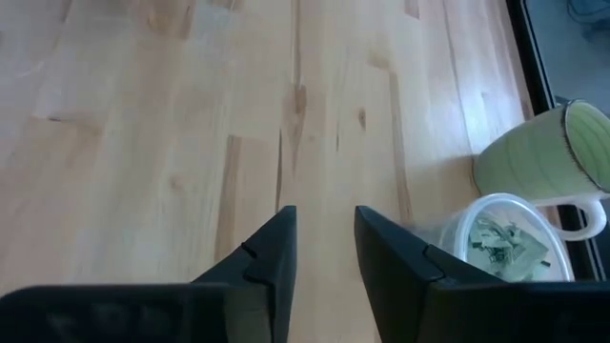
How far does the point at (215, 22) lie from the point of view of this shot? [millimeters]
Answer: 282 millimeters
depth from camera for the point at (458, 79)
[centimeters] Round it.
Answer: 39 centimeters
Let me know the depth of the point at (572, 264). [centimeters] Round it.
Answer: 36 centimeters
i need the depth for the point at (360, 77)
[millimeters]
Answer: 326 millimeters
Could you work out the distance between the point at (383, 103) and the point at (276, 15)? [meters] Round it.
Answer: 0.14 meters
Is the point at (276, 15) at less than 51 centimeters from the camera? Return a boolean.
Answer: true
